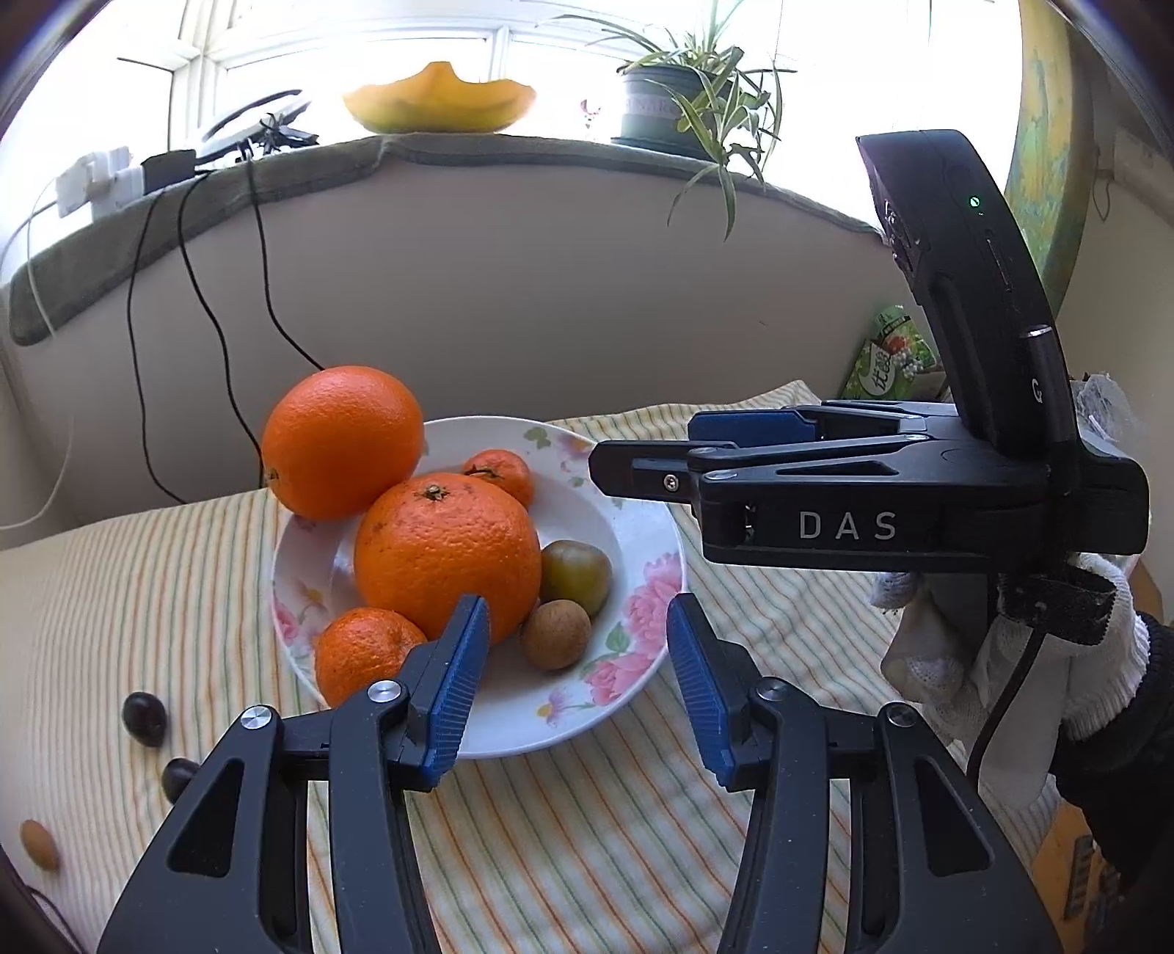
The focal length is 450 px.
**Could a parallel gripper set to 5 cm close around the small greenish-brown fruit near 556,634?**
yes

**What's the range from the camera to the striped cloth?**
12.5 cm

